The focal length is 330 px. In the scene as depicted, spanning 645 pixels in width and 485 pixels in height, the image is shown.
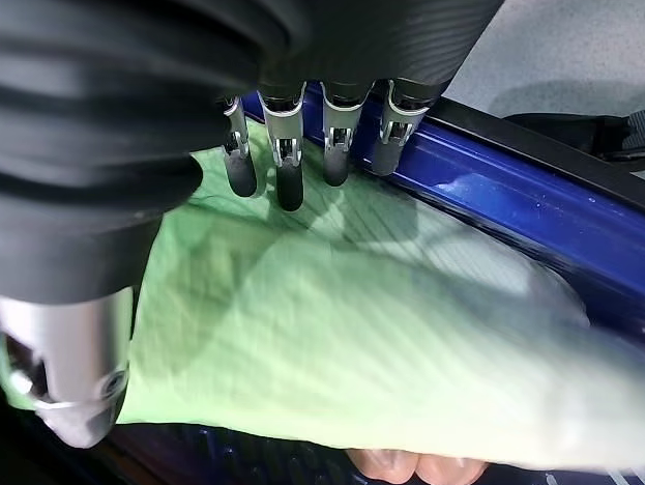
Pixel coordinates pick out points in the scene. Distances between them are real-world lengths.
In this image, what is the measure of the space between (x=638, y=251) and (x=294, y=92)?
141mm

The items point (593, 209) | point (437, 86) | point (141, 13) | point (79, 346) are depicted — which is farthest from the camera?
point (593, 209)

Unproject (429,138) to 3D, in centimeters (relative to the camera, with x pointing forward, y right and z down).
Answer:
(15.0, 4.7, -4.6)

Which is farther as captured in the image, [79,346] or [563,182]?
[563,182]

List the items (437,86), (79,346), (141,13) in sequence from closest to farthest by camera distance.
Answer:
(141,13)
(79,346)
(437,86)

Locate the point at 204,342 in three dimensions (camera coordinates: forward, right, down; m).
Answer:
(0.122, -0.045, 0.038)

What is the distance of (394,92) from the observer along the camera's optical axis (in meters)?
0.112

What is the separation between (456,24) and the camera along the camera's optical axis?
0.065 m

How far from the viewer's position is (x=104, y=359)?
0.209 feet

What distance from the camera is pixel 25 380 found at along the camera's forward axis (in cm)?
5.8

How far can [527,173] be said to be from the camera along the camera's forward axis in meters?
0.141

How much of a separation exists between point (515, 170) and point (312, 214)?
86mm

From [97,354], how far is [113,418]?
0.029 m

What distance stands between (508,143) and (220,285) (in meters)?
0.133

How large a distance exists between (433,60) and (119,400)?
0.358 ft

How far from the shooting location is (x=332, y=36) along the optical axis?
64 millimetres

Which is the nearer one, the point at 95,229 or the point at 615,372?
the point at 95,229

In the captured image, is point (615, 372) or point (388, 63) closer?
point (388, 63)

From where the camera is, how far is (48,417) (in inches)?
2.60

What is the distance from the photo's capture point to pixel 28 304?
52mm

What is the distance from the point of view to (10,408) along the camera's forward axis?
0.207 metres

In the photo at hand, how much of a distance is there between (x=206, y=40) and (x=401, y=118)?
0.089m

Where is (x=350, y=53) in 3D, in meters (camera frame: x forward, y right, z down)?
(0.070, 0.006, -0.039)
